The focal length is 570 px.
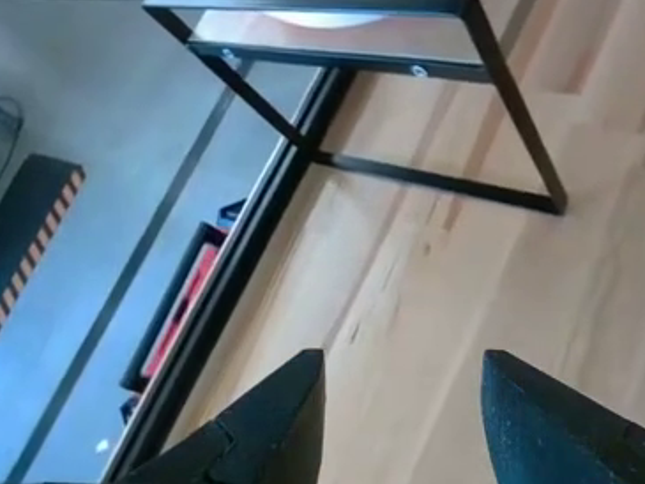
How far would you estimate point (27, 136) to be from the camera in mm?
2768

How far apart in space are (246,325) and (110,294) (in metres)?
1.682

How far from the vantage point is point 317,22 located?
0.273m

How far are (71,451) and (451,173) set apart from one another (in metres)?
1.741

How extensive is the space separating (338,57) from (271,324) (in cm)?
20.8

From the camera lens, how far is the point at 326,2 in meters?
0.238

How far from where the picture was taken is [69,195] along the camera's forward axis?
2.363 metres

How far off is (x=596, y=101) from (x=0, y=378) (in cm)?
225.6

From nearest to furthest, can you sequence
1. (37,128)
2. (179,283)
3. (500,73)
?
(500,73)
(179,283)
(37,128)

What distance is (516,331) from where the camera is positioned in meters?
0.322

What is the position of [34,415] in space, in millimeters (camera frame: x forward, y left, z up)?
(1912, 949, -576)

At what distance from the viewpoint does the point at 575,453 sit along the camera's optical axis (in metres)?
0.067

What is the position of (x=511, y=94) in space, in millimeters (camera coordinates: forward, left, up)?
(242, -81, 63)

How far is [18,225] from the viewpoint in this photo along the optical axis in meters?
2.471

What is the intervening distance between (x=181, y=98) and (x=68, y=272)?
30.58 inches

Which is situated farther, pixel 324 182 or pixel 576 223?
pixel 324 182

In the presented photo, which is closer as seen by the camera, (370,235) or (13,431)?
(370,235)

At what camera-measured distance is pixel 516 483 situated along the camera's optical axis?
3.30 inches

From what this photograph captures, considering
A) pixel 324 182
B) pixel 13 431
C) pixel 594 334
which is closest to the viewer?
pixel 594 334

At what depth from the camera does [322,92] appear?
1.532 ft

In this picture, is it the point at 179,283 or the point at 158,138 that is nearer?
the point at 179,283

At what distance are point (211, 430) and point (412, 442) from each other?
27.8 cm

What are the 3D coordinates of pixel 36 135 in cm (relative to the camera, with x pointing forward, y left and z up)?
(273.6, 130.8, 48.7)
